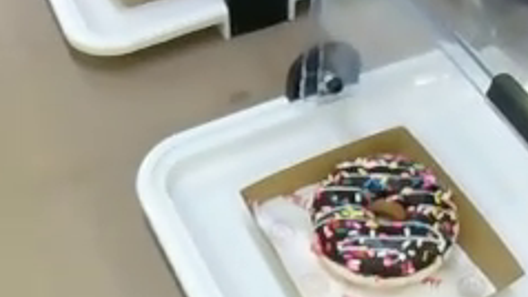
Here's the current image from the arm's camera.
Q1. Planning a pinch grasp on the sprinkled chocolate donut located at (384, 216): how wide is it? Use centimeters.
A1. 9.1 centimeters.

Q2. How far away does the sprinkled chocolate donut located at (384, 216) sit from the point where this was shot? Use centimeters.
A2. 50.3 centimeters.

